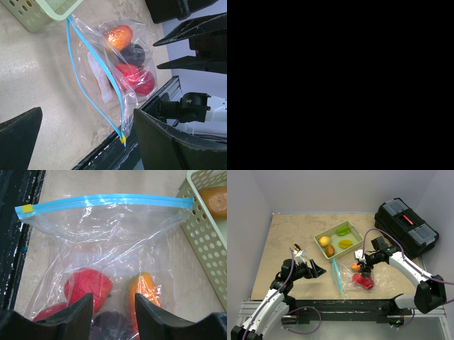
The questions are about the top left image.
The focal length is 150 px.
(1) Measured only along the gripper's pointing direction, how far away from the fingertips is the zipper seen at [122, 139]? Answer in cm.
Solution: 3.6
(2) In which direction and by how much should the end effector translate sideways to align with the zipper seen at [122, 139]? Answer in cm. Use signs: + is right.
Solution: 6.1
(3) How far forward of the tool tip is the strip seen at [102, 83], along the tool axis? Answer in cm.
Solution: 16.3
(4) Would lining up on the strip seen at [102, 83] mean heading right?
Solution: yes
